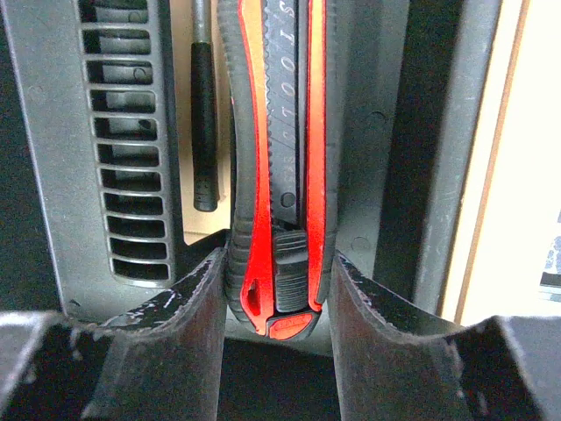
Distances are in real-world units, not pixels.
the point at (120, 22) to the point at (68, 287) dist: 0.152m
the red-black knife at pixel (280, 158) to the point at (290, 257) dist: 0.034m
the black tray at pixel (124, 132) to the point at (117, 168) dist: 0.012m
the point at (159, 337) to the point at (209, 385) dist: 0.046m
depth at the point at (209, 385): 0.095m
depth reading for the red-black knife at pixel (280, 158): 0.111m
